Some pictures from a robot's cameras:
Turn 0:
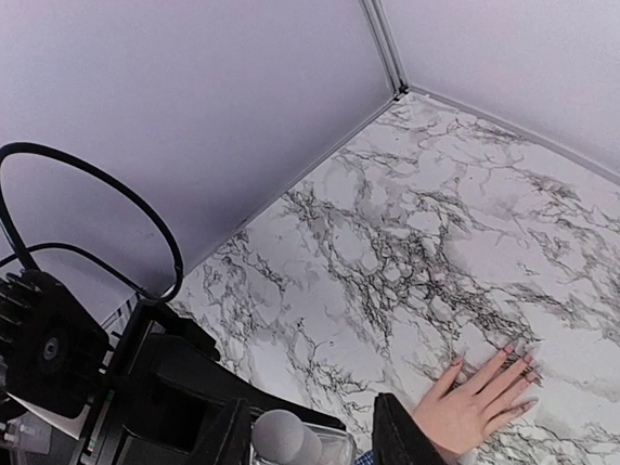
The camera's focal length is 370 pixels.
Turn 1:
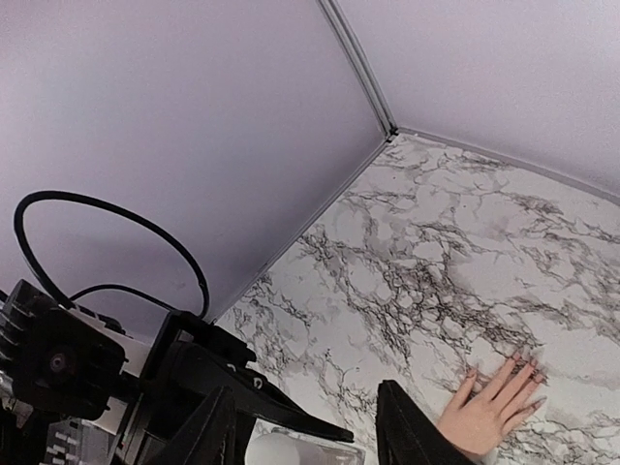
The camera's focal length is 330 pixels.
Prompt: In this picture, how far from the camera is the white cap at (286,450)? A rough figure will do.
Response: 0.07 m

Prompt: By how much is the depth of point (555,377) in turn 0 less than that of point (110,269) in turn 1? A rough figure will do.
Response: 0.23 m

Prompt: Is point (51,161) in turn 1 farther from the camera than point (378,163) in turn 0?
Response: no

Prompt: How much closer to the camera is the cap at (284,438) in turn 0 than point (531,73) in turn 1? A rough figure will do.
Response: 0.30 m

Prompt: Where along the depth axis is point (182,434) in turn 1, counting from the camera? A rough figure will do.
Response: 0.06 m

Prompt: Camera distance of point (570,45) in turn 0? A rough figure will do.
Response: 0.39 m

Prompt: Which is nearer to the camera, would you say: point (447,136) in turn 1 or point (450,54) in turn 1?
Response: point (450,54) in turn 1

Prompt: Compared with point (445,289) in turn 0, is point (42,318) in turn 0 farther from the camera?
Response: no

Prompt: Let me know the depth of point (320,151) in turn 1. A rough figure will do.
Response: 0.75 m

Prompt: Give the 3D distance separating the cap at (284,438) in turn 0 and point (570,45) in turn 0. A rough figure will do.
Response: 0.57 m

